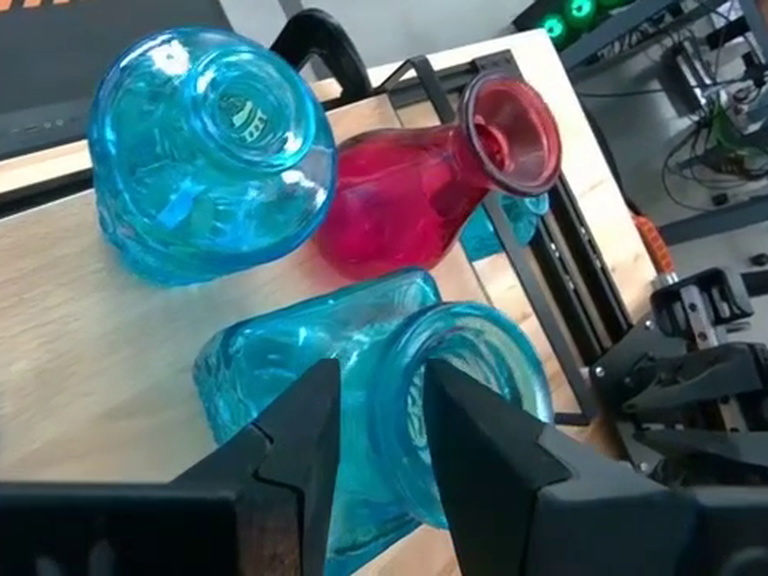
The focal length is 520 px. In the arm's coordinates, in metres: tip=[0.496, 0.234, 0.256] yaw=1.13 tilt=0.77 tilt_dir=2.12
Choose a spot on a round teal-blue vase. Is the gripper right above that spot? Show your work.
Round teal-blue vase: at (212, 138)
Going straight down, the gripper lands at: (389, 382)
Offset right in the image: about -0.037 m
Offset up in the image: about 0.059 m
Image right, in the arm's axes = (cos(yaw), sin(yaw)) = (cos(1.13), sin(1.13)) = (0.427, 0.904)
Image up, in the arm's axes = (-sin(yaw), cos(yaw)) = (-0.904, 0.427)
Move = offset right * image right + offset up * image up = -0.037 * (0.427, 0.904) + 0.059 * (-0.904, 0.427) = (-0.069, -0.008) m
Goal = tip + move = (0.496, 0.234) + (-0.069, -0.008) = (0.427, 0.226) m
Length of the move = sqrt((-0.069)^2 + (-0.008)^2) = 0.069 m
Lined up (within 0.02 m)? 0.069 >= 0.02, so no
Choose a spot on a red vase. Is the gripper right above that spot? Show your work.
Red vase: at (418, 175)
Going straight down, the gripper lands at: (389, 382)
Offset right in the image: about 0.044 m
Offset up in the image: about 0.082 m
Image right, in the arm's axes = (cos(yaw), sin(yaw)) = (cos(1.13), sin(1.13)) = (0.427, 0.904)
Image up, in the arm's axes = (-sin(yaw), cos(yaw)) = (-0.904, 0.427)
Move = offset right * image right + offset up * image up = 0.044 * (0.427, 0.904) + 0.082 * (-0.904, 0.427) = (-0.055, 0.075) m
Goal = tip + move = (0.496, 0.234) + (-0.055, 0.075) = (0.441, 0.309) m
Length of the move = sqrt((-0.055)^2 + 0.075^2) = 0.093 m
Lined up (within 0.02 m)? 0.093 >= 0.02, so no
